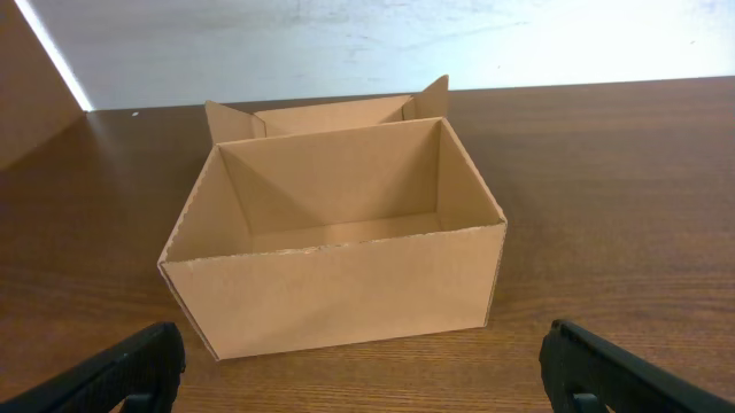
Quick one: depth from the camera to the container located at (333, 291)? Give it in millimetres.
230 millimetres.
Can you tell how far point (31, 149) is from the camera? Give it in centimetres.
53.8 centimetres.
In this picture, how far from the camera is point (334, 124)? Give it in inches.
18.5 inches.
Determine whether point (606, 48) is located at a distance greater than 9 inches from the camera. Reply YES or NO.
YES.
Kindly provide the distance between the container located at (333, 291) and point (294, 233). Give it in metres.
0.147 metres.
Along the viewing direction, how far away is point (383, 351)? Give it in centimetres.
26.1 centimetres.
